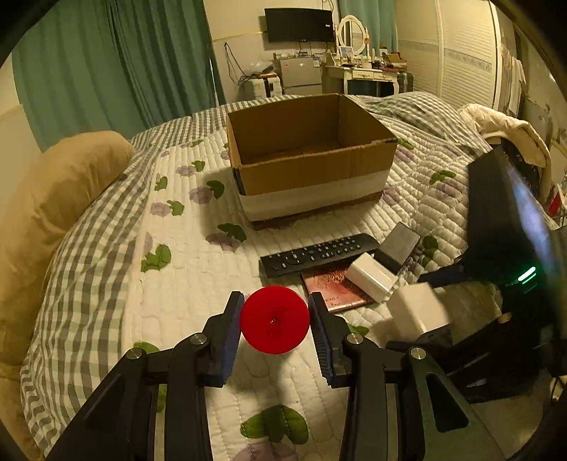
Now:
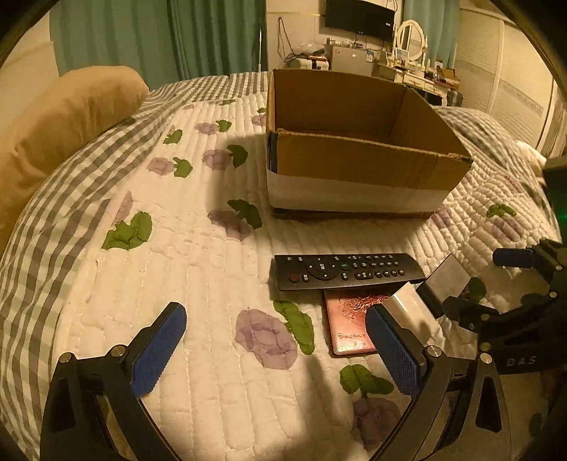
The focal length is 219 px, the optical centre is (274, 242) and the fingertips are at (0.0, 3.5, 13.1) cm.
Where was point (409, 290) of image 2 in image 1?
[367, 258]
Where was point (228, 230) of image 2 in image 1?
[222, 246]
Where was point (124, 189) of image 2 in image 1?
[143, 231]
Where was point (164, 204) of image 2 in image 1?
[173, 236]
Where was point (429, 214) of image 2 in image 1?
[378, 195]
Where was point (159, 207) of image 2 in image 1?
[171, 239]
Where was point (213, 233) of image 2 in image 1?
[213, 250]
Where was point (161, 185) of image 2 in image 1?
[166, 223]
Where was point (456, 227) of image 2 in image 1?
[406, 200]
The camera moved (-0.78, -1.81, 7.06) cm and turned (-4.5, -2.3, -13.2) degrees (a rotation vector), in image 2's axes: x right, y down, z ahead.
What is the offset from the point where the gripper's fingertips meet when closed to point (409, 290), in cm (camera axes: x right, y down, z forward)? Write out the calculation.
Match in image 1: (367, 258)
Lens distortion: too large to triangulate
Depth ≈ 16.4 cm
Right of the camera ≈ 12.0 cm
Down from the camera ≈ 4.2 cm
Offset = (right, down, depth) − fingertips = (12.0, 4.2, 16.4) − (0.0, 3.5, 13.1) = (12.0, 0.7, 3.3) cm
Between the fingers? no
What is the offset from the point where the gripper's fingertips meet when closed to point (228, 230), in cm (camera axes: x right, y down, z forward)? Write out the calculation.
Match in image 1: (222, 246)
Lens distortion: small
Corrected for the turn = (222, 246) rotated by (4.5, 2.3, 13.2) degrees = (233, 218)
Shift in y = 218 − 230 = -12 px
Pixels from centre = 218 − 242 = -24 px
Depth = (focal length × move down − pixels from centre × move ahead) ÷ shift = (219 × (-1.81) − (-24) × 7.06) ÷ (-12) = (-396.39 − (-169.44)) ÷ (-12) = -226.95 ÷ (-12) = 18.9 cm
Right of the camera = (x − centre x) × depth ÷ focal length = (228 − 274) × 18.9 ÷ 219 = -4.0 cm
Down from the camera = (y − centre y) × depth ÷ focal length = (230 − 242) × 18.9 ÷ 219 = -1.0 cm
Offset = (right, down, depth) − fingertips = (-4.0, -1.0, 18.9) − (0.0, 3.5, 13.1) = (-4.0, -4.5, 5.8) cm
Between the fingers? no
